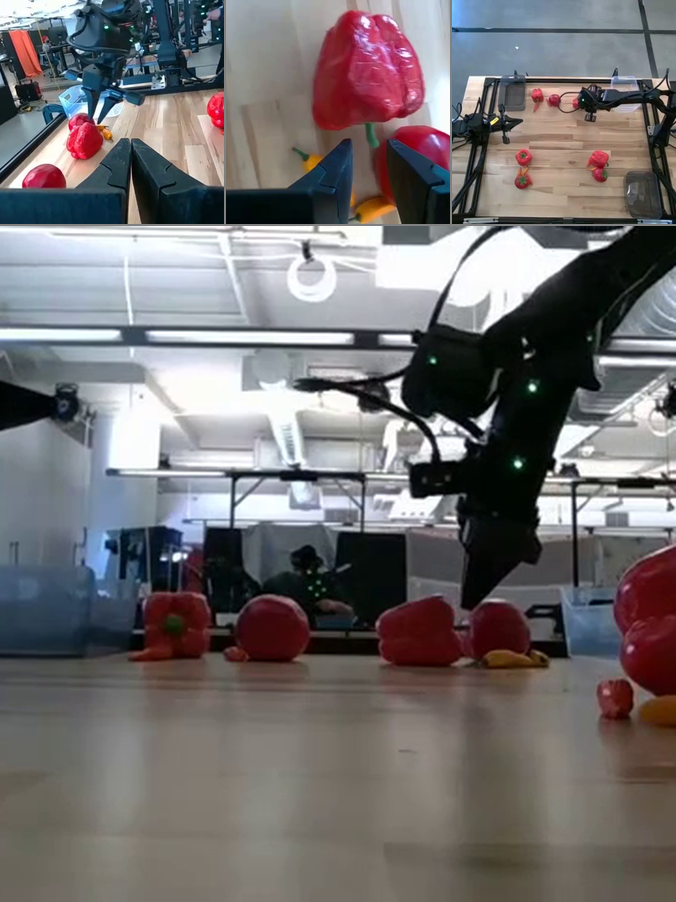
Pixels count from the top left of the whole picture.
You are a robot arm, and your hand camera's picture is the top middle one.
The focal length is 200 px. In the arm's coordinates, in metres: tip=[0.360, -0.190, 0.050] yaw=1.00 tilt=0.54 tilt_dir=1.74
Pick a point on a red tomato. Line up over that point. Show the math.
Red tomato: at (437, 146)
Spot straight below the gripper: (338, 135)
Error right in the image: about 0.055 m
Error up in the image: about -0.005 m
Image right, in the arm's axes = (cos(yaw), sin(yaw)) = (cos(1.00), sin(1.00)) = (0.540, 0.841)
Image up, in the arm's axes = (-sin(yaw), cos(yaw)) = (-0.841, 0.540)
Move = error right * image right + error up * image up = 0.055 * (0.540, 0.841) + (-0.005) * (-0.841, 0.540) = (0.034, 0.044) m
Goal = tip + move = (0.360, -0.190) + (0.034, 0.044) = (0.394, -0.146) m
Length of the move = sqrt(0.034^2 + 0.044^2) = 0.056 m
Lined up to begin with (within 0.02 m)? 0.056 >= 0.02, so no
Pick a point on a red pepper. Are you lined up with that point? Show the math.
Red pepper: at (369, 71)
Spot straight below the gripper: (338, 135)
Error right in the image: about -0.004 m
Error up in the image: about 0.039 m
Image right, in the arm's axes = (cos(yaw), sin(yaw)) = (cos(1.00), sin(1.00)) = (0.540, 0.841)
Image up, in the arm's axes = (-sin(yaw), cos(yaw)) = (-0.841, 0.540)
Move = error right * image right + error up * image up = -0.004 * (0.540, 0.841) + 0.039 * (-0.841, 0.540) = (-0.035, 0.018) m
Goal = tip + move = (0.360, -0.190) + (-0.035, 0.018) = (0.325, -0.172) m
Length of the move = sqrt((-0.035)^2 + 0.018^2) = 0.039 m
Lined up (within 0.02 m)? 0.039 >= 0.02, so no
